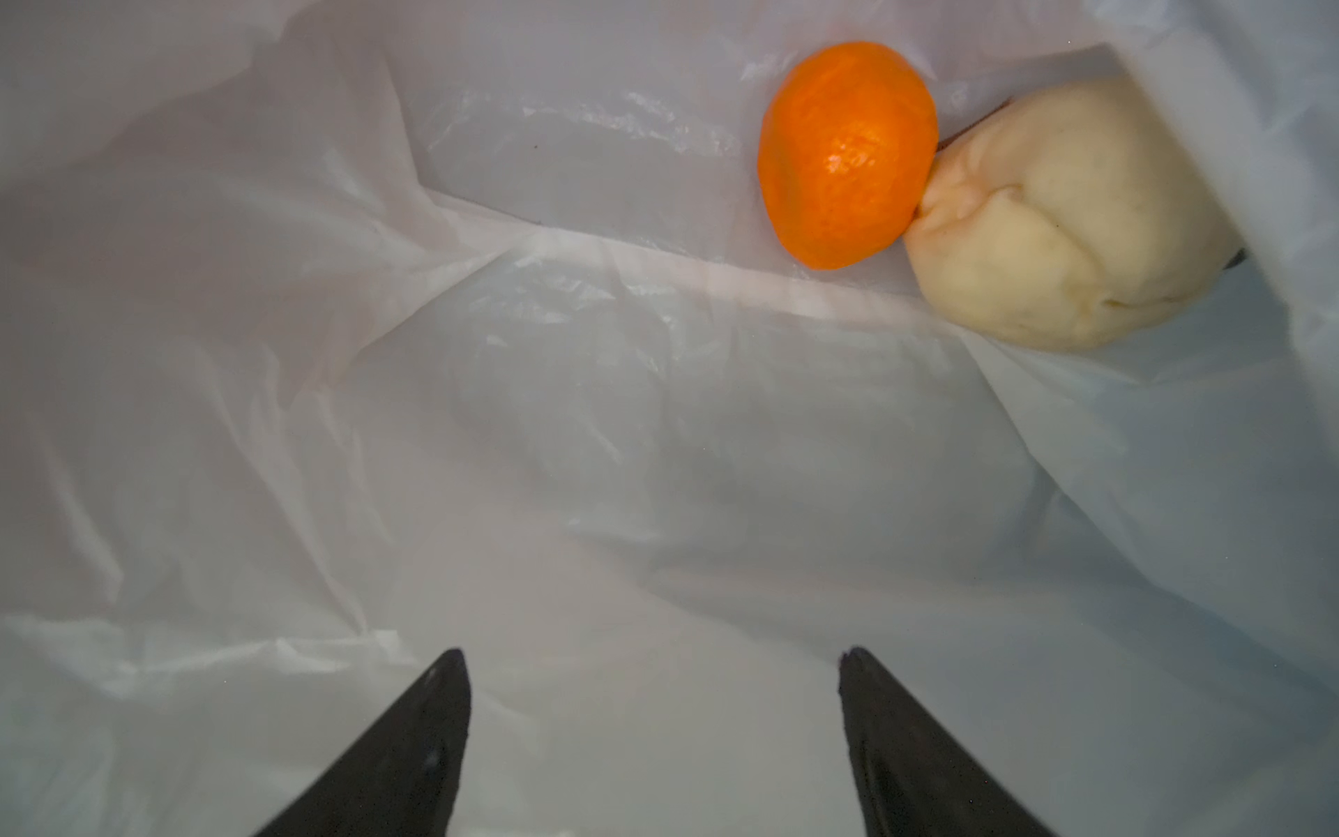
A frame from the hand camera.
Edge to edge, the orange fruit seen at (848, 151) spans 0.056 m.
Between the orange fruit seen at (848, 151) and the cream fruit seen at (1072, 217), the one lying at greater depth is the orange fruit.
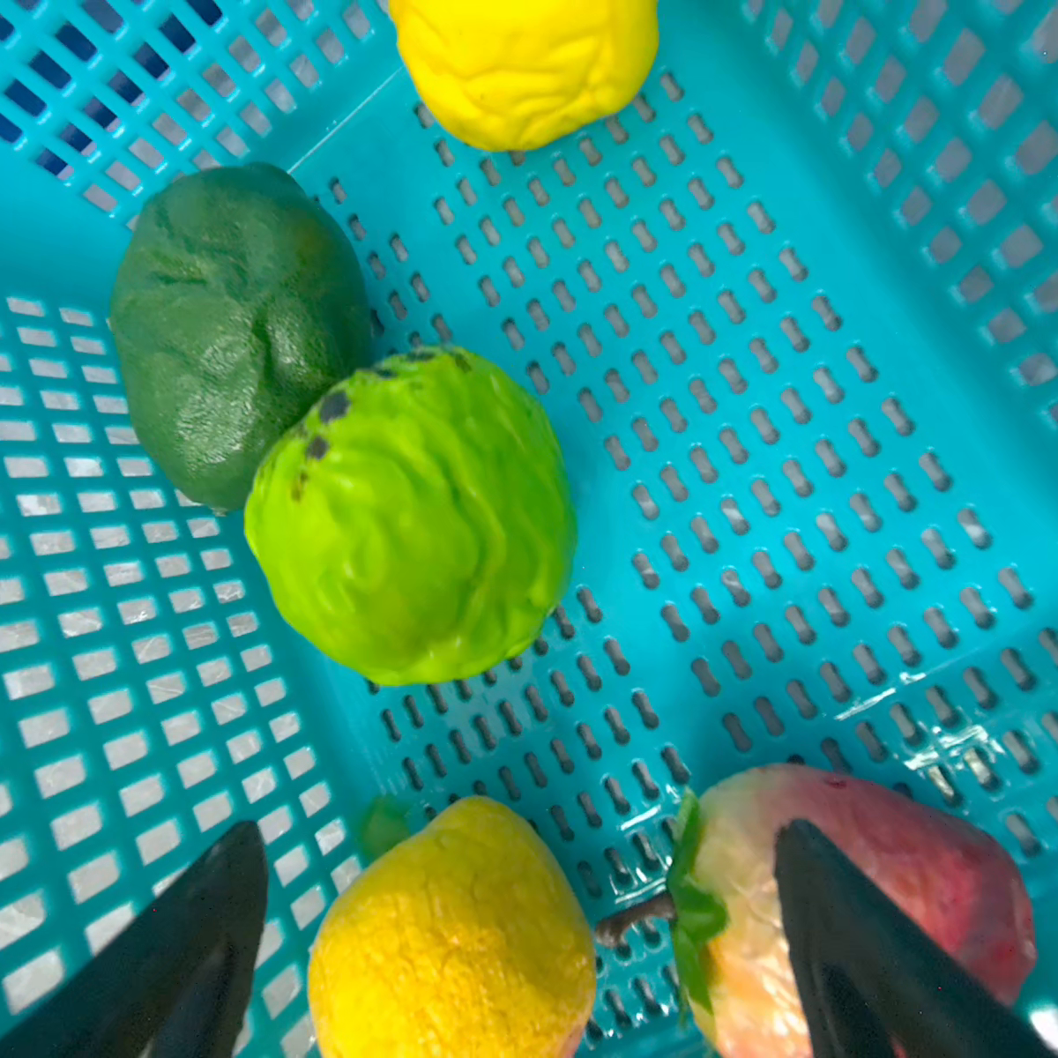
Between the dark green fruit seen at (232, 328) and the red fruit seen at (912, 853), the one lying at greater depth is the dark green fruit.
